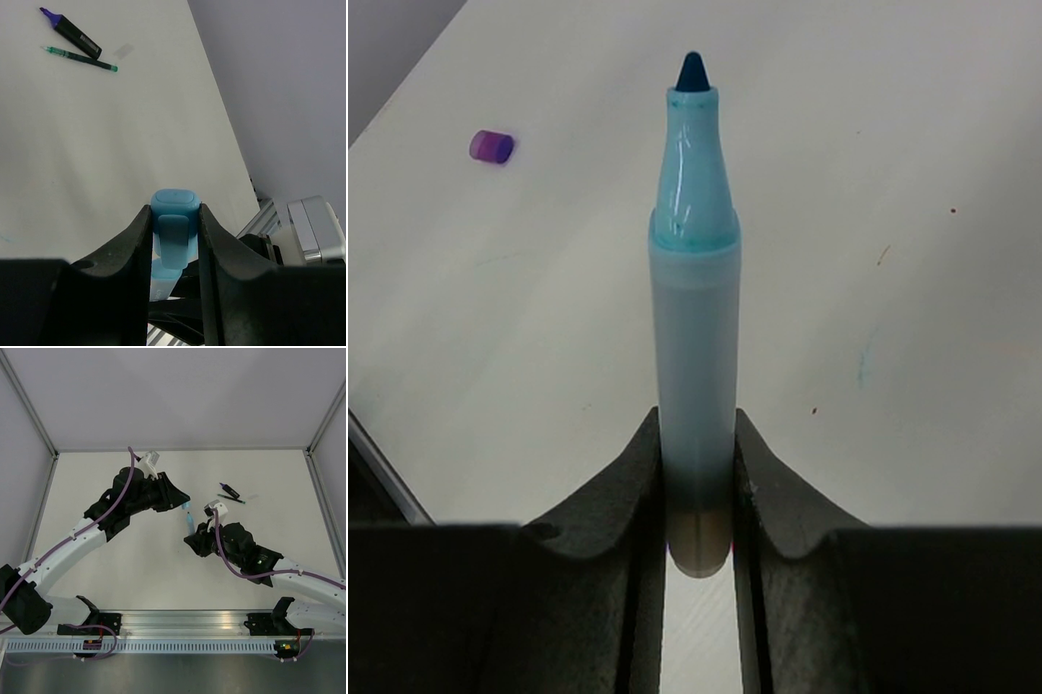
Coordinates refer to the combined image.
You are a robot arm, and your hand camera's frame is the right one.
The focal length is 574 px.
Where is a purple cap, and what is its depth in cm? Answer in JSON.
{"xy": [493, 145], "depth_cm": 46.5}
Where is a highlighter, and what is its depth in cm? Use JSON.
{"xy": [694, 328], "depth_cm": 8.9}
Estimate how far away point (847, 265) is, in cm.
33.2
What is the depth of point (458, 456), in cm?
39.1
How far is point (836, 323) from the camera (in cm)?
32.3
